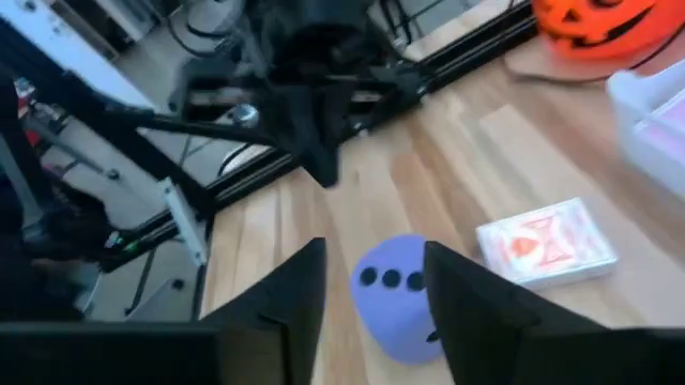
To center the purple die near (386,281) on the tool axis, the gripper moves 25 mm right and 110 mm down.
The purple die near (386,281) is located 182 mm from the end effector's fingertips.
